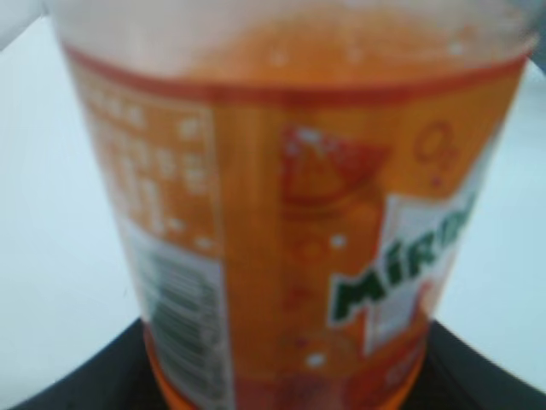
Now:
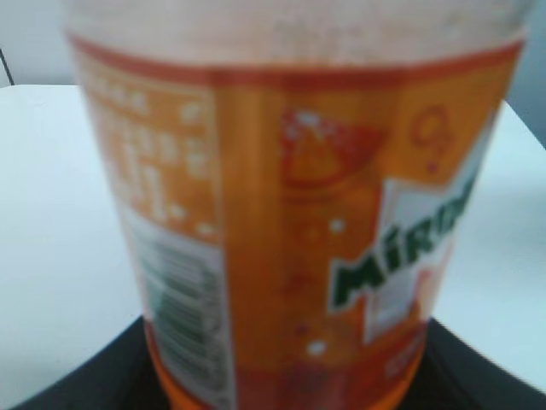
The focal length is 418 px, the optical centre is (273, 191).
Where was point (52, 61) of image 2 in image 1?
out of view
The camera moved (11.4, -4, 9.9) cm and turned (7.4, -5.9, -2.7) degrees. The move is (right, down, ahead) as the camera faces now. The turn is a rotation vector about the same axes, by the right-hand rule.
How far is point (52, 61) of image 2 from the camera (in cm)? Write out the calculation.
Same point in image 1: out of view, so can't triangulate
Depth by eye ~ 54.7 cm
